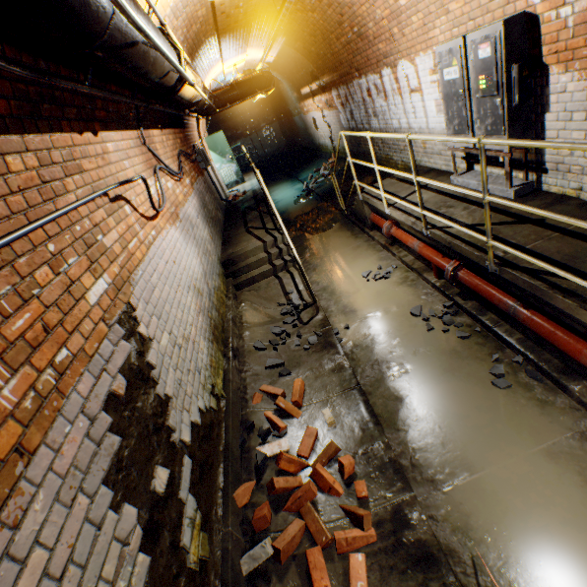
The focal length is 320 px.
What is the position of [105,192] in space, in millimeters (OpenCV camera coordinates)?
(-1569, -847, 2669)

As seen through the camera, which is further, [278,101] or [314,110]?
[278,101]

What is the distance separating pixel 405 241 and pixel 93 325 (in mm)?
4684

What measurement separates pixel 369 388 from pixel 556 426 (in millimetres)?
1727

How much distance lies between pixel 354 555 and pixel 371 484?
56cm

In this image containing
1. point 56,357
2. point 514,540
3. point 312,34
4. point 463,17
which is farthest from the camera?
point 312,34

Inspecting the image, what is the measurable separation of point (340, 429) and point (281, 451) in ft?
2.25

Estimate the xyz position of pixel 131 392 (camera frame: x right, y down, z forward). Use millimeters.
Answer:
(-1058, 648, 2090)

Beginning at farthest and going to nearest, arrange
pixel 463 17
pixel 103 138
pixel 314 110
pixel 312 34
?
pixel 314 110 > pixel 312 34 > pixel 463 17 > pixel 103 138

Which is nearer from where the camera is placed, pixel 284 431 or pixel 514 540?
pixel 514 540

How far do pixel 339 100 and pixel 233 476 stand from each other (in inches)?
393

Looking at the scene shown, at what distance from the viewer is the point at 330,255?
6999mm

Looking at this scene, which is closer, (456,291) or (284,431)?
(284,431)

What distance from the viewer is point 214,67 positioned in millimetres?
10030

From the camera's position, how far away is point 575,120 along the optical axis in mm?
3169

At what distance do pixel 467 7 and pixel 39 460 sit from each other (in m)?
5.68

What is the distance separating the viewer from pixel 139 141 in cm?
409

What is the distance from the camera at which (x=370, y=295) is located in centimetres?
521

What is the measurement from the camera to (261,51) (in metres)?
10.4

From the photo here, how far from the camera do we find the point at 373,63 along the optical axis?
6372mm

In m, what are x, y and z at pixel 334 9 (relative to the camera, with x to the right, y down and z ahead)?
(0.78, -5.34, 5.87)

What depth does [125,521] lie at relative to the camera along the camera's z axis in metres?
1.61

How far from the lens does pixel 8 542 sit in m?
1.13
